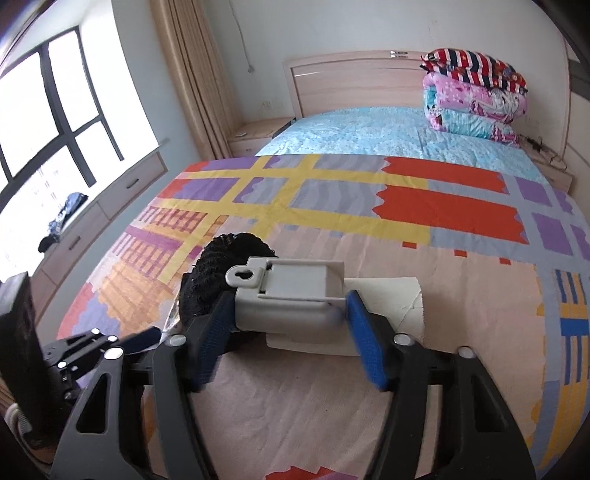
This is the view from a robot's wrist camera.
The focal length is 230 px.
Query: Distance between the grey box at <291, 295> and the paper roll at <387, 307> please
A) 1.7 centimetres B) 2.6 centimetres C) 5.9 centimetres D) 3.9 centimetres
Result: C
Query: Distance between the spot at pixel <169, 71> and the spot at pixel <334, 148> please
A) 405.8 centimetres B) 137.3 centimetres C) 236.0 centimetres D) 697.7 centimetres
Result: B
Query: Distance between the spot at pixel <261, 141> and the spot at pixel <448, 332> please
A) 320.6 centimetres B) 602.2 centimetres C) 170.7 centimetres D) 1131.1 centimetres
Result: C
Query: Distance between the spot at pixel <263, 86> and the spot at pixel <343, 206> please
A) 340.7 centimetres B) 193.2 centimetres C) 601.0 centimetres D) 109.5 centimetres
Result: B
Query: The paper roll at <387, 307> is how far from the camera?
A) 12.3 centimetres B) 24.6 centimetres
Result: A
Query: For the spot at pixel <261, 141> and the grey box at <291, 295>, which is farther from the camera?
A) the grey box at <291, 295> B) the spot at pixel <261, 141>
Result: B
